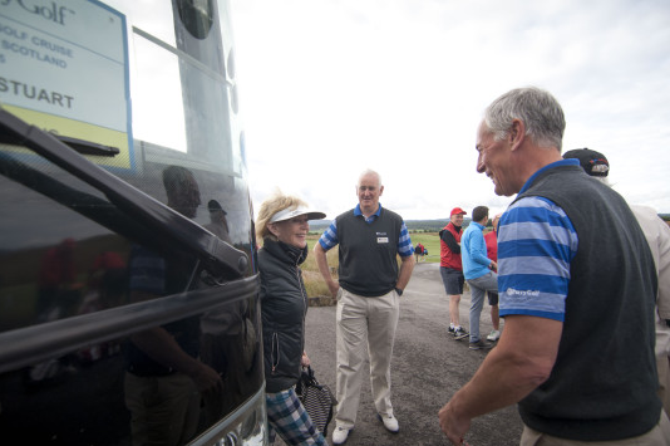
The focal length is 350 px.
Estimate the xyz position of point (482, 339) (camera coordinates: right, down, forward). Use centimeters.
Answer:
(214, 171, 516)

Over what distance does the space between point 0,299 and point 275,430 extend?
1.70 m

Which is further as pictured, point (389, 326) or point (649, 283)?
point (389, 326)

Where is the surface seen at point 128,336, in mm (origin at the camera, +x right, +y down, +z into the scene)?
(-487, 266, 794)

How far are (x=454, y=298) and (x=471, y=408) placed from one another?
457 cm

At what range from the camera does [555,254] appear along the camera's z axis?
45.3 inches

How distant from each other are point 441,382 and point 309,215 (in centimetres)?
272

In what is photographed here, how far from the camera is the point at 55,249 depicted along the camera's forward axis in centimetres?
71

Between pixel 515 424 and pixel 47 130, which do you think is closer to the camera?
pixel 47 130

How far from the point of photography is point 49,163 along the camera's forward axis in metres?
0.73

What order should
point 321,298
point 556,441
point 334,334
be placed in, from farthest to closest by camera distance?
point 321,298, point 334,334, point 556,441

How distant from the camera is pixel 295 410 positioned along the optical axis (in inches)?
70.3

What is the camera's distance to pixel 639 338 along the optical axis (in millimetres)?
1218

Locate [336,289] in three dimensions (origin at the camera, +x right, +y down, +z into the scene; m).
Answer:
(0.01, 0.64, 3.36)

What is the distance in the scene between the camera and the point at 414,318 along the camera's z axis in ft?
21.4

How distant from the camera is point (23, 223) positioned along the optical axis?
68 centimetres

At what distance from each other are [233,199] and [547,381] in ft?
4.25

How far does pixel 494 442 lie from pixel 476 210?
3.41 metres

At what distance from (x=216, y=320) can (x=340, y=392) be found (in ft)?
7.32

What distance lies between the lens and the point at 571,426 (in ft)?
4.00

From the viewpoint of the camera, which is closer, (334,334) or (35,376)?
(35,376)

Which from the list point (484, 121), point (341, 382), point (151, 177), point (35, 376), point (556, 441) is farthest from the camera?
point (341, 382)

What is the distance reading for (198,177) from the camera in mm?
1120
